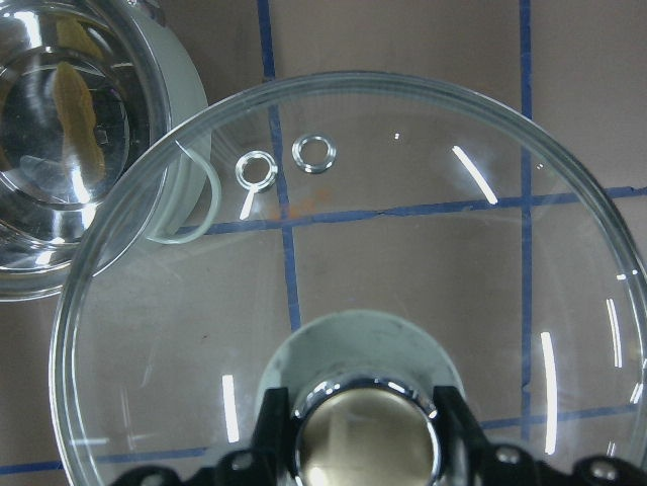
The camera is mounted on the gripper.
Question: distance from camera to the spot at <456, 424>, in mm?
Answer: 129 millimeters

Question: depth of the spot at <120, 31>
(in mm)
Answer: 299 millimeters

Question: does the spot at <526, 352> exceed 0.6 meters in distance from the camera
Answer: no

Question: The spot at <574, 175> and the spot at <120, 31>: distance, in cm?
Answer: 27.7 centimeters

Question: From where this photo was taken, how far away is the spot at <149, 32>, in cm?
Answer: 30.8 centimeters

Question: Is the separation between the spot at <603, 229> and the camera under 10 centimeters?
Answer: no

